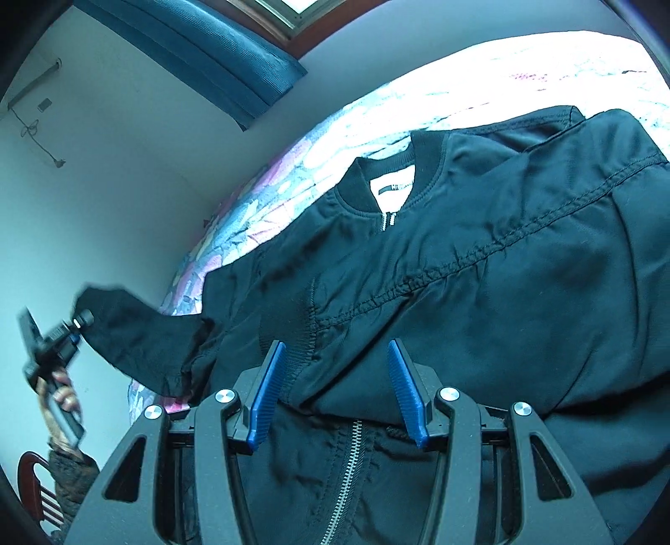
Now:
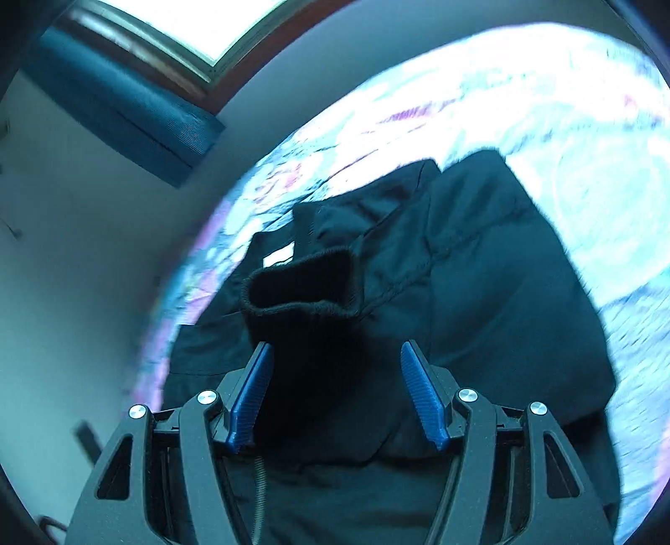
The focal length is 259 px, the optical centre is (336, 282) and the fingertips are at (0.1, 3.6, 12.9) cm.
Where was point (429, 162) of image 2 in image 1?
[574, 108]
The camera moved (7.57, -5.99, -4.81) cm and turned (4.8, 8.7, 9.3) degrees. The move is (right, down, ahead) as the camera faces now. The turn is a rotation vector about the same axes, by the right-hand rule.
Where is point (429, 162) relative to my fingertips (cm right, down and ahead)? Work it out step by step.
In image 1: (574, 108)
Lens distortion: too large to triangulate
Depth by eye ~ 19.5 cm
Right of the camera ~ 8.1 cm
Down from the camera ~ -10.3 cm
From the fingertips = (right, down, depth) - fingertips = (8.1, -10.3, 19.5) - (0.1, 3.6, 12.9) = (8.0, -13.9, 6.6) cm
If I closed now, would that point be between the fingertips? no
